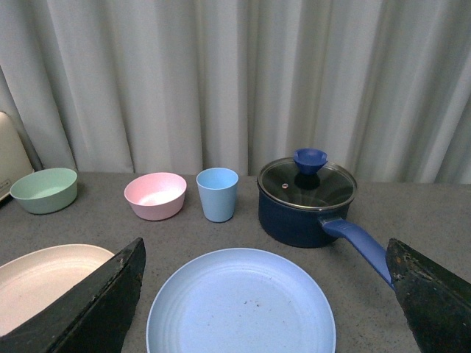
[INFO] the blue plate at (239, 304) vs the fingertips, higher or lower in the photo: Lower
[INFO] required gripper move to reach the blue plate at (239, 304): 0.1 inches to the left, 10.9 inches down, 7.2 inches forward
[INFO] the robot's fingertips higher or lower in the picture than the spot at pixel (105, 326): Higher
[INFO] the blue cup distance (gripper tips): 16.4 inches
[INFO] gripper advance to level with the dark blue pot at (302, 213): 11.5 inches
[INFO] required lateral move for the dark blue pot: Right
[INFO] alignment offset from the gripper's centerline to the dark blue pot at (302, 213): 3.7 inches to the right, 8.0 inches down
